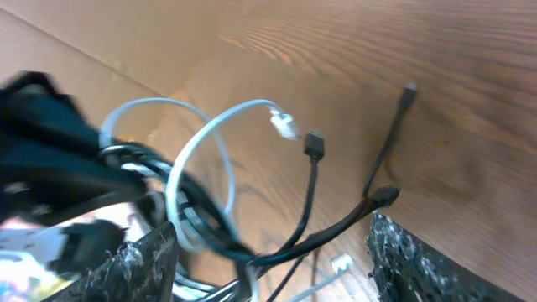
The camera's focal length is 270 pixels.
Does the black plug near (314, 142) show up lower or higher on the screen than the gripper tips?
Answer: Higher.
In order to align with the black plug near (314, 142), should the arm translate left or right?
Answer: Right.
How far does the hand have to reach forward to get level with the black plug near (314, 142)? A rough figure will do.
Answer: 11 centimetres.
